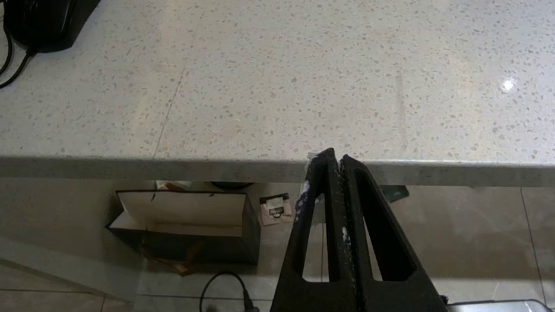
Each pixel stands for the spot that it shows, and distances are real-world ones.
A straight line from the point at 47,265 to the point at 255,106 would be 718 mm long.
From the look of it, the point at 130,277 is 1084 mm from the camera.
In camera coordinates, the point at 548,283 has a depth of 949 mm.
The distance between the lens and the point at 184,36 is 370 mm.
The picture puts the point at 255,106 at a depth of 322 mm.
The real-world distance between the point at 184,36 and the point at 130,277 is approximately 906 mm.
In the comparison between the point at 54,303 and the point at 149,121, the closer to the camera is the point at 149,121.
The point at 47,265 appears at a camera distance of 808 mm.
